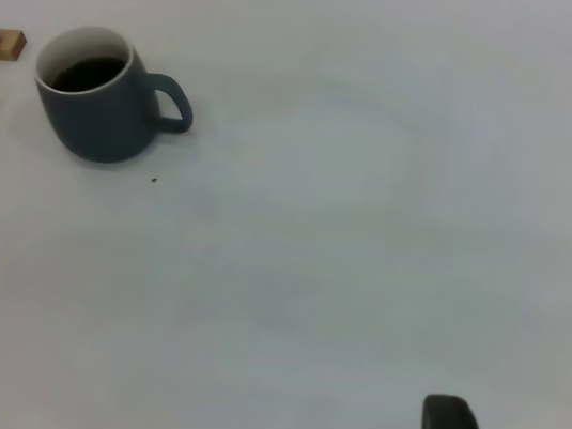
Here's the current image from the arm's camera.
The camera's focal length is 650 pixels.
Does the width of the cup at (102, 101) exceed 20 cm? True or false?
false
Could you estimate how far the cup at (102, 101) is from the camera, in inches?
21.2
